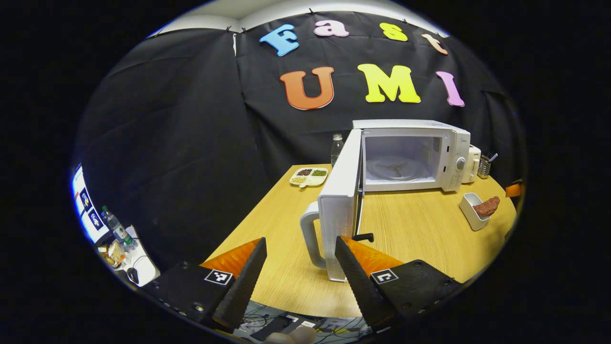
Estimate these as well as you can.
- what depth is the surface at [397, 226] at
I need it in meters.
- 0.310 m
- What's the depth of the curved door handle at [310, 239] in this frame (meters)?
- 0.183 m
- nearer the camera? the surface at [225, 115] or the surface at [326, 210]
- the surface at [326, 210]
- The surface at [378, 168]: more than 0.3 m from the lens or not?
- yes
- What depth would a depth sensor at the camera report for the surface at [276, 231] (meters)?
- 0.378 m
